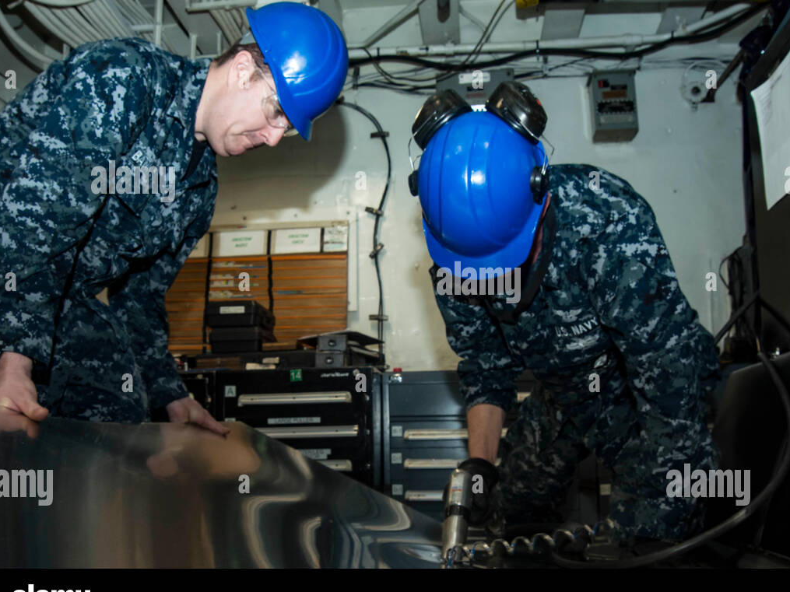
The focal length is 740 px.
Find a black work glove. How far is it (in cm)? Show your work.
Pixel: (481, 488)
Opposite edges: (478, 457), (482, 524)
Size in pixels = √((482 − 478)² + (524 − 457)²) = 67 px
Actual size ≈ 10.7 cm
Distance = focal length × actual size ÷ size in pixels = 740 × 10.7 ÷ 67 = 118.2 cm
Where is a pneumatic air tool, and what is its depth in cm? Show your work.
Pixel: (467, 504)
Opposite edges: (445, 566), (481, 459)
Size in pixels = √((481 − 445)² + (566 − 459)²) = 113 px
Actual size ≈ 17.5 cm
Distance = focal length × actual size ÷ size in pixels = 740 × 17.5 ÷ 113 = 114.6 cm
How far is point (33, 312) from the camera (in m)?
1.03
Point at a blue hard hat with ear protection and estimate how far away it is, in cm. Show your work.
Pixel: (481, 176)
Opposite edges: (479, 278), (501, 84)
Size in pixels = √((501 − 479)² + (278 − 84)²) = 195 px
Actual size ≈ 30.7 cm
Distance = focal length × actual size ÷ size in pixels = 740 × 30.7 ÷ 195 = 116.5 cm
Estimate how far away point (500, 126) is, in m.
1.17
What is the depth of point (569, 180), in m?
1.33
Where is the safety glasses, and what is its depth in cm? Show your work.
Pixel: (275, 110)
Opposite edges: (255, 68), (287, 137)
Size in pixels = √((287 − 255)² + (137 − 68)²) = 76 px
Actual size ≈ 12.5 cm
Distance = focal length × actual size ÷ size in pixels = 740 × 12.5 ÷ 76 = 121.7 cm
